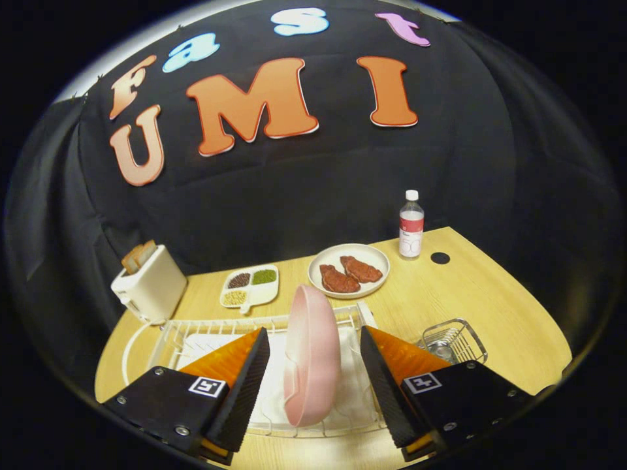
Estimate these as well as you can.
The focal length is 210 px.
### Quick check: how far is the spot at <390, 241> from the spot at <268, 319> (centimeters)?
~45.3 cm

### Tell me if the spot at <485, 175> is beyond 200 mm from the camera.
yes

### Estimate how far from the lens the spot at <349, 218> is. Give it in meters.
~0.642 m

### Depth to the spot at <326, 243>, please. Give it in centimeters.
~68.0 cm

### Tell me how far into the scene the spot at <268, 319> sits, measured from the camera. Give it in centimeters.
~33.0 cm

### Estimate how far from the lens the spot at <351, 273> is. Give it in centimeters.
~48.5 cm

